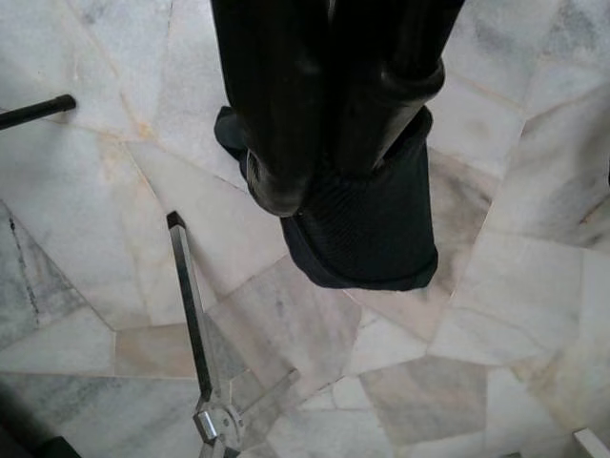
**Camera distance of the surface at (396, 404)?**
It's roughly 822 mm from the lens.

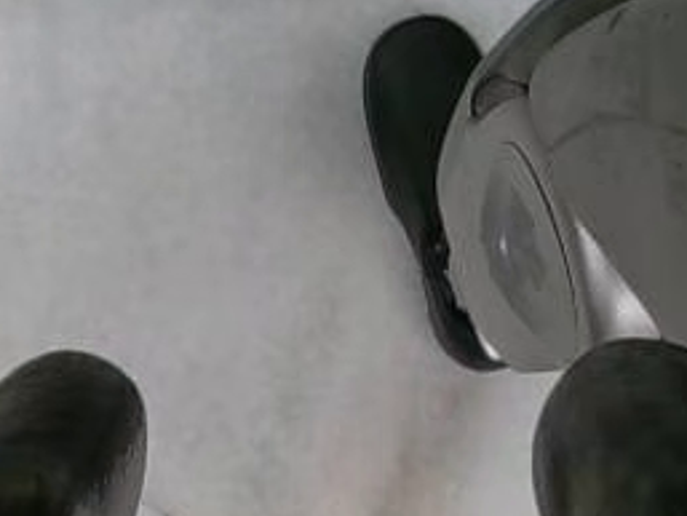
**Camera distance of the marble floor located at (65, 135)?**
It's roughly 562 mm from the lens.

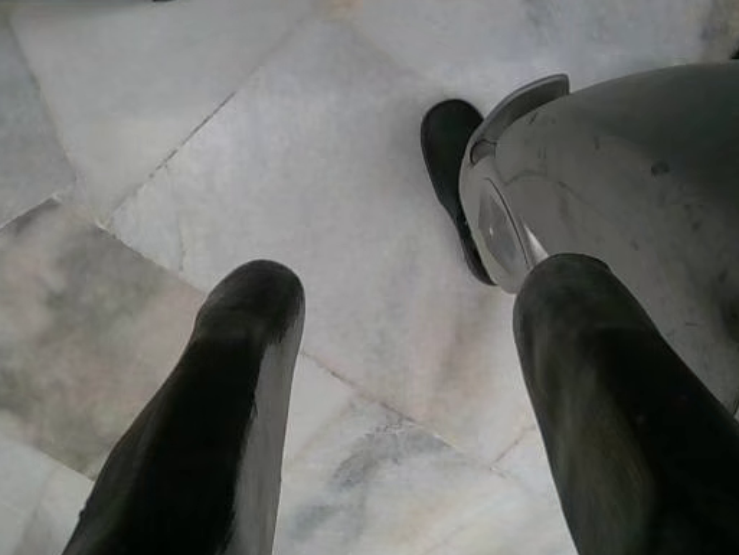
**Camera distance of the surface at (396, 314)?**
It's roughly 607 mm from the lens.

